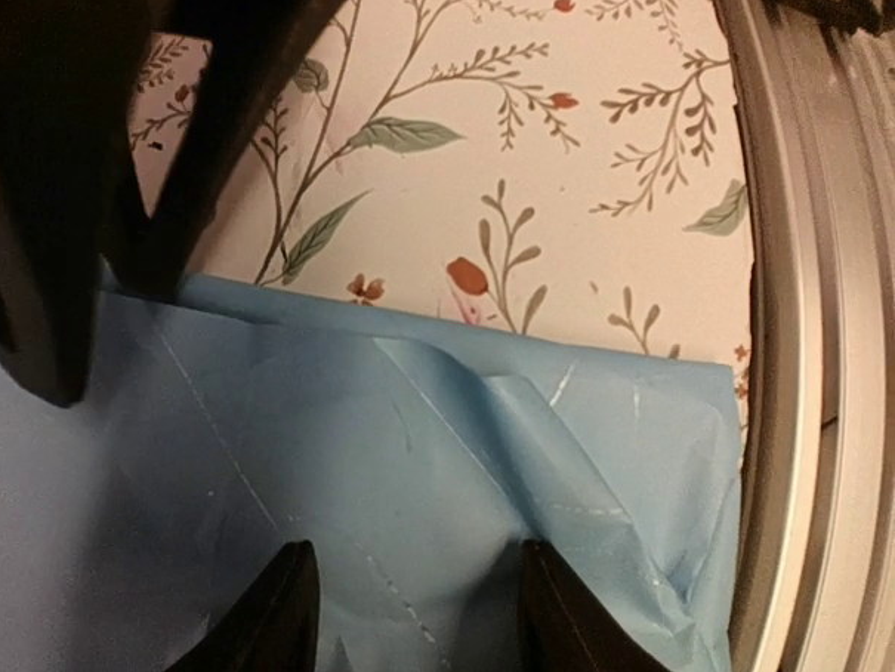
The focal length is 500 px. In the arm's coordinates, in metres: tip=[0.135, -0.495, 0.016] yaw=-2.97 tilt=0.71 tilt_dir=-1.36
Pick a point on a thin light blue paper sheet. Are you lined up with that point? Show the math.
Thin light blue paper sheet: pixel (252, 421)
Spot straight below the gripper: (418, 565)
Gap right in the picture ≈ -0.037 m
Gap up in the picture ≈ 0.030 m
Picture right, in the arm's axes = (cos(yaw), sin(yaw)) = (cos(-2.97), sin(-2.97)) = (-0.985, -0.171)
Picture up, in the arm's axes = (-sin(yaw), cos(yaw)) = (0.171, -0.985)
Move = gap right · picture right + gap up · picture up = -0.037 · (-0.985, -0.171) + 0.030 · (0.171, -0.985) = (0.042, -0.023) m
Goal = tip + move = (0.135, -0.495) + (0.042, -0.023) = (0.177, -0.518) m
Distance to move = √(0.042² + (-0.023)²) = 0.048 m
Lined up (within 0.02 m)? 0.048 ≥ 0.02, so no
